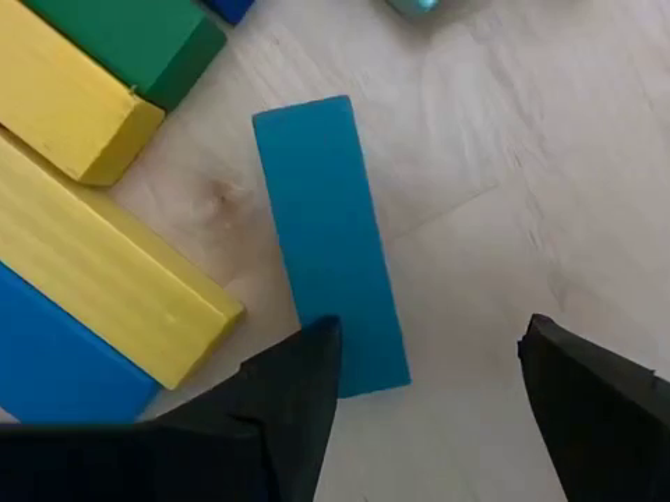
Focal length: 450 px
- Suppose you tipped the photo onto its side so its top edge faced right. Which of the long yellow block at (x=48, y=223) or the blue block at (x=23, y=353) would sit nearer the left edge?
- The blue block
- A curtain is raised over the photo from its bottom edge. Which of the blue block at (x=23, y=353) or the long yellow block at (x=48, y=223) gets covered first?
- The blue block
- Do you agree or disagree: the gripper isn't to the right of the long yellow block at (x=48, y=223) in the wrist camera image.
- Disagree
